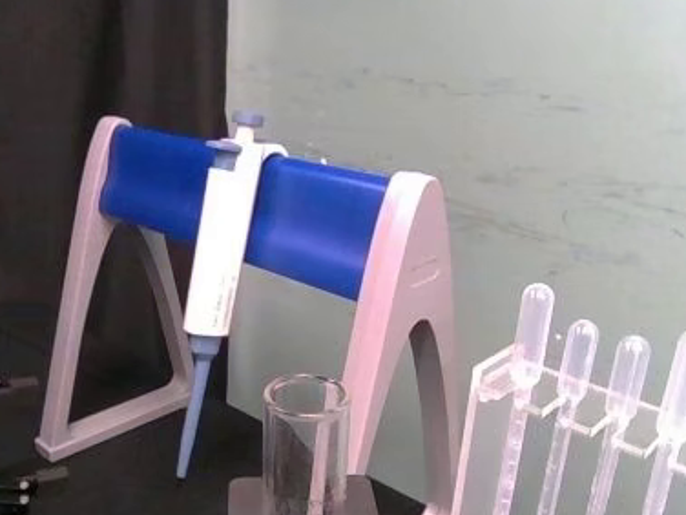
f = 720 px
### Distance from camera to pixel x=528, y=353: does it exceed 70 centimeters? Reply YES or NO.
NO

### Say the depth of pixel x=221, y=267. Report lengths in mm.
From the viewpoint of this photo, pixel x=221, y=267 is 431 millimeters away.

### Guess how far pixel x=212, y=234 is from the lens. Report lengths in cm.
The camera sees pixel x=212, y=234 at a depth of 42.4 centimeters.

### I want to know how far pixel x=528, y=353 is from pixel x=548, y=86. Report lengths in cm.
The straight-line distance between pixel x=528, y=353 and pixel x=548, y=86 is 44.5 centimeters.

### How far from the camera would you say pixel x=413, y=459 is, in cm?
Along the camera's viewing axis, pixel x=413, y=459 is 94.0 centimeters out.

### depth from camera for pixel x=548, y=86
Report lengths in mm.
In camera coordinates, pixel x=548, y=86 has a depth of 743 millimeters.

